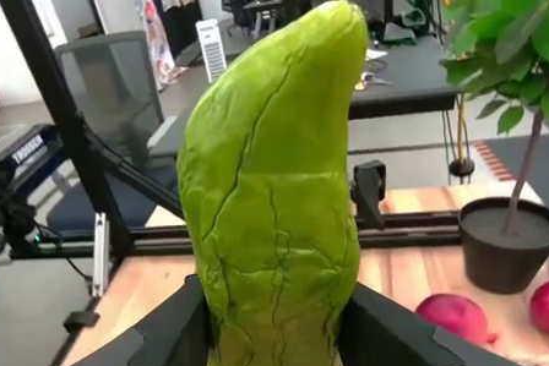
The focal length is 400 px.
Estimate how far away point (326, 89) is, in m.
0.073
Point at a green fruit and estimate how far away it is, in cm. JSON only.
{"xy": [264, 151], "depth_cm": 7.6}
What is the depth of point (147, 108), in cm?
168.2
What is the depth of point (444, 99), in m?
0.845
